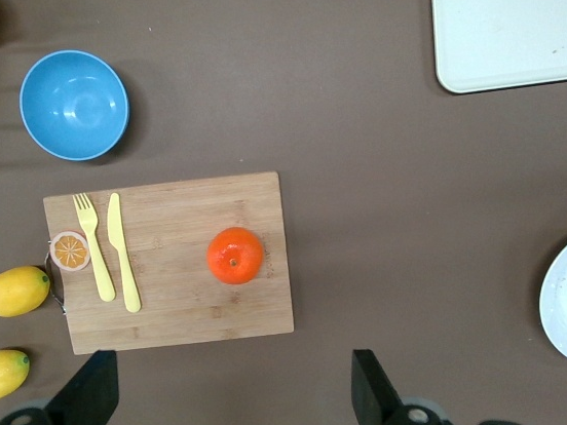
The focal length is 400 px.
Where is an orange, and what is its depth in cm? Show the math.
Location: (235, 253)
Edge pixels: (215, 276), (255, 236)
Size in pixels = sqrt((255 - 215)**2 + (276 - 236)**2) = 57 px
Physical size ~ 7.3 cm
Distance = focal length * physical size / size in pixels = 400 * 7.3 / 57 = 51.2 cm
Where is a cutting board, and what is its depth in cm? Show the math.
Location: (172, 220)
Edge pixels: (61, 275), (285, 251)
Size in pixels = sqrt((285 - 61)**2 + (275 - 251)**2) = 225 px
Physical size ~ 32.3 cm
Distance = focal length * physical size / size in pixels = 400 * 32.3 / 225 = 57.4 cm
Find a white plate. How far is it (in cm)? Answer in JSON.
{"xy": [562, 302], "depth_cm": 58.7}
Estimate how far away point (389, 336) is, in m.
0.600
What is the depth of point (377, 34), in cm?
53.8
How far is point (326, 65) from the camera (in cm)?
54.3
